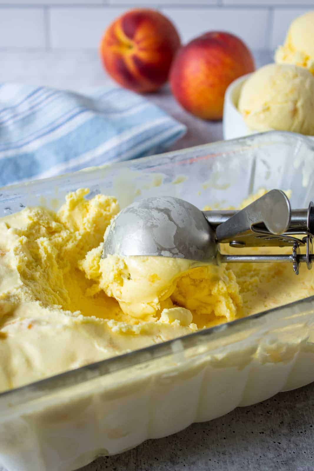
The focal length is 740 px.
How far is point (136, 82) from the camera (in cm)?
66.3
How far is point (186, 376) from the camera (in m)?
0.376
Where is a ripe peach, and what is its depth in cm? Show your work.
Position in the image: (208, 72)
Edge pixels: (184, 107), (234, 36)
Apparent size = √((234 − 184)² + (107 − 36)²) = 87 px
Physical size ≈ 7.0 cm
Depth = focal length × physical size / apparent size = 740 × 7.0 / 87 = 59.5 cm
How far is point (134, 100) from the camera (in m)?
0.609
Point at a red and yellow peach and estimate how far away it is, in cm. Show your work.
Position in the image: (140, 50)
Edge pixels: (130, 88), (149, 9)
Apparent size = √((149 − 130)² + (88 − 9)²) = 81 px
Physical size ≈ 7.1 cm
Depth = focal length × physical size / apparent size = 740 × 7.1 / 81 = 64.9 cm
